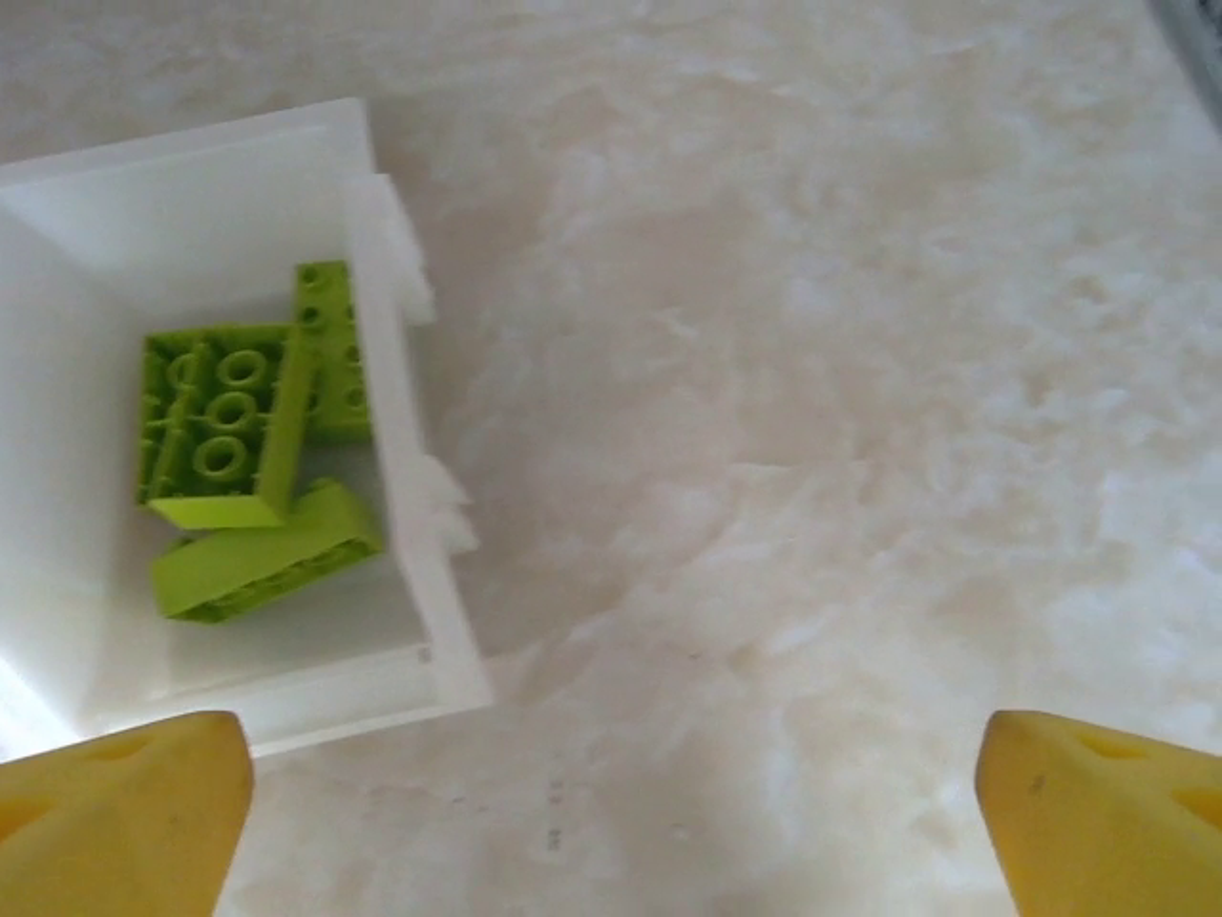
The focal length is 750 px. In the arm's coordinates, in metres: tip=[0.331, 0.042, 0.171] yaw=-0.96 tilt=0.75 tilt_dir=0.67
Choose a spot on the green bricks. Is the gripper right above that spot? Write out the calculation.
Green bricks: pixel (230, 449)
Where the gripper would land: (637, 720)
Error right in the picture ≈ -0.121 m
Error up in the picture ≈ 0.077 m
Picture right, in the arm's axes = (cos(yaw), sin(yaw)) = (cos(-0.96), sin(-0.96)) = (0.574, -0.819)
Picture up, in the arm's axes = (-sin(yaw), cos(yaw)) = (0.819, 0.574)
Move = error right * picture right + error up * picture up = -0.121 * (0.574, -0.819) + 0.077 * (0.819, 0.574) = (-0.006, 0.143) m
New position = tip + move = (0.331, 0.042) + (-0.006, 0.143) = (0.325, 0.185) m
Distance to move = sqrt((-0.006)^2 + 0.143^2) = 0.143 m
Lined up (within 0.02 m)? 0.143 >= 0.02, so no
